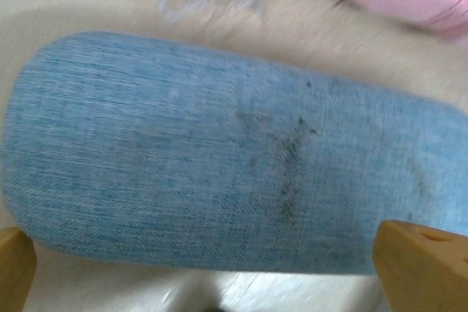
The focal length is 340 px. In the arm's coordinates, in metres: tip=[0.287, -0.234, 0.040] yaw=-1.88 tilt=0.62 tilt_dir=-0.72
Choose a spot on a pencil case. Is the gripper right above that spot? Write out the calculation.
Pencil case: pixel (217, 161)
Where the gripper would land: (204, 244)
Offset right in the picture ≈ 0.002 m
Offset up in the picture ≈ 0.023 m
Picture right, in the arm's axes = (cos(yaw), sin(yaw)) = (cos(-1.88), sin(-1.88)) = (-0.304, -0.953)
Picture up, in the arm's axes = (-sin(yaw), cos(yaw)) = (0.953, -0.304)
Move = offset right · picture right + offset up · picture up = 0.002 · (-0.304, -0.953) + 0.023 · (0.953, -0.304) = (0.021, -0.009) m
Target = tip + move = (0.287, -0.234) + (0.021, -0.009) = (0.308, -0.243) m
Length of the move = √(0.021² + (-0.009)²) = 0.023 m
Lined up (within 0.02 m)? 0.023 ≥ 0.02, so no
